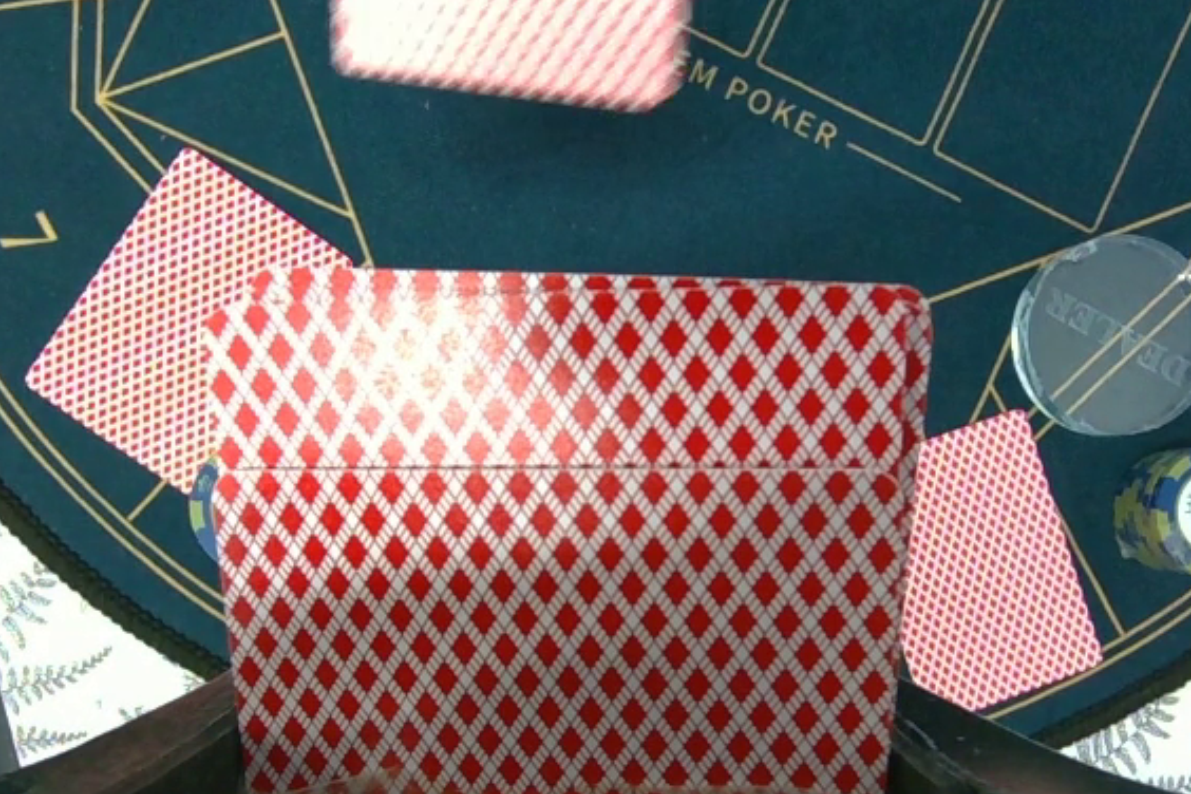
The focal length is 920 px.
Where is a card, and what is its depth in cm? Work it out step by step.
Location: (117, 372)
Opposite edges: (102, 438), (267, 201)
Span in pixels = √((267 − 102)² + (438 − 201)²) = 289 px
Actual span ≈ 8.8 cm
Distance from the camera = focal length × actual span ÷ span in pixels = 920 × 8.8 ÷ 289 = 28.0 cm
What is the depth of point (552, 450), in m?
0.08
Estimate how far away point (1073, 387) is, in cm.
28.7
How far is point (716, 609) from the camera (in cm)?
8.2
